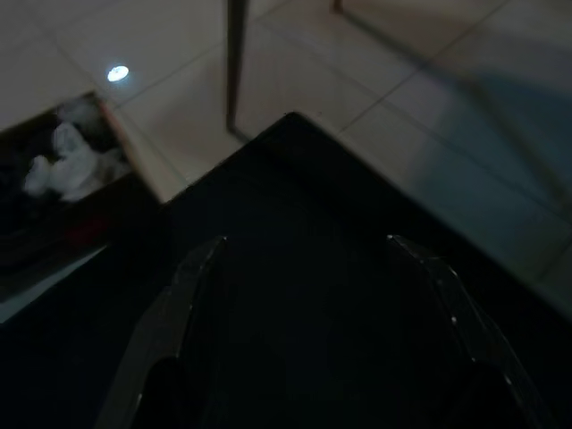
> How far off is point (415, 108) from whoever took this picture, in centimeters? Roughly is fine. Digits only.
99
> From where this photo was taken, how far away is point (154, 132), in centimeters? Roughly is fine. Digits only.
100
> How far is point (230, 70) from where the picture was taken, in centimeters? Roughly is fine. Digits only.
84
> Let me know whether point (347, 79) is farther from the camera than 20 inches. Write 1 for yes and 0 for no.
1
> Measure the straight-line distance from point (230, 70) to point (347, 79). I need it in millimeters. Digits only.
380
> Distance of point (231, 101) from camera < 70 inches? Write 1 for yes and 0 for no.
1
